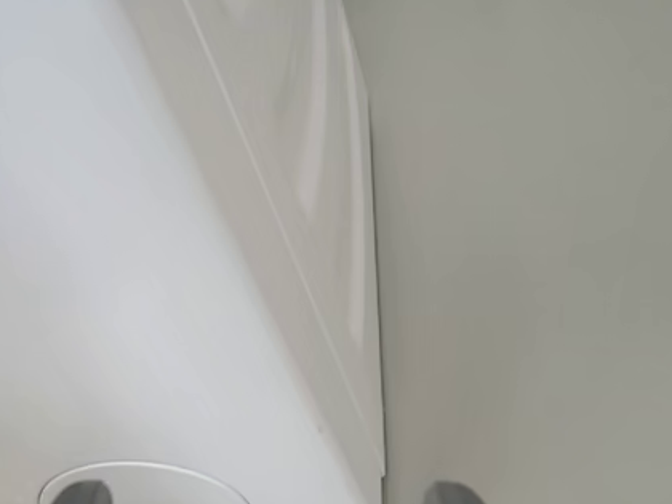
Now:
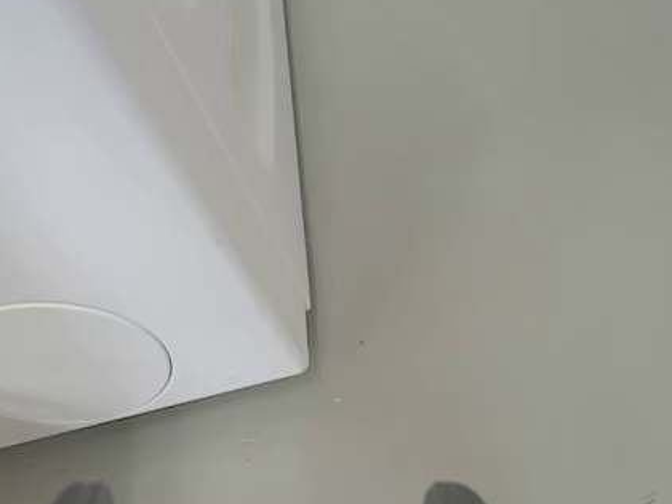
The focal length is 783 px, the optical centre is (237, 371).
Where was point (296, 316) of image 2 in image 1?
[373, 482]
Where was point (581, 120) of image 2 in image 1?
[650, 323]
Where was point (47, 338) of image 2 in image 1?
[142, 488]
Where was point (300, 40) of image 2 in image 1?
[384, 215]
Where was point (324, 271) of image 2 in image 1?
[397, 438]
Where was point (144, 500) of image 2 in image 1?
out of view
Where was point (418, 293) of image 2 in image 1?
[487, 472]
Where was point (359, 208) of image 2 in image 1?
[433, 382]
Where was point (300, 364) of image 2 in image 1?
out of view
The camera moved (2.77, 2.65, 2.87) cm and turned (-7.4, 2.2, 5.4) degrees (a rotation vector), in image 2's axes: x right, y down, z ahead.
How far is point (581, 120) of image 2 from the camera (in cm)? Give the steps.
In image 1: (650, 323)
Lens distortion: small
With the camera's turn undone = (650, 323) rotated by (7.4, -2.2, -5.4) degrees = (609, 185)
Shift in y = 185 − 120 = 65 px
Pixels from centre = 185 − 371 = -186 px
Depth = (focal length × move down − pixels from centre × move ahead) ÷ shift = (783 × 2.65 − (-186) × 2.87) ÷ 65 = (2074.95 − (-533.82)) ÷ 65 = 2608.77 ÷ 65 = 40.1 cm
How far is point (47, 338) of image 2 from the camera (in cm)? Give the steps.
In image 1: (142, 488)
Lens distortion: small
With the camera's turn undone = (142, 488) rotated by (7.4, -2.2, -5.4) degrees = (119, 396)
Shift in x = 119 − 47 = 72 px
Pixels from centre = 119 − 237 = -118 px
Depth = (focal length × move right − pixels from centre × move ahead) ÷ shift = (783 × 2.77 − (-118) × 2.87) ÷ 72 = (2168.91 − (-338.66)) ÷ 72 = 2507.57 ÷ 72 = 34.8 cm
